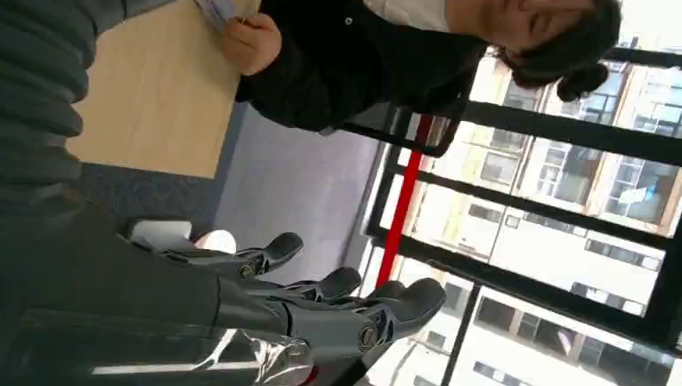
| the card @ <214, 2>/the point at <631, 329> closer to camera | card @ <214, 2> |
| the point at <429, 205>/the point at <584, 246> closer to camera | point at <584, 246> |
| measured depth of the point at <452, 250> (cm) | 345 |
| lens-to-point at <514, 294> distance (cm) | 313 |
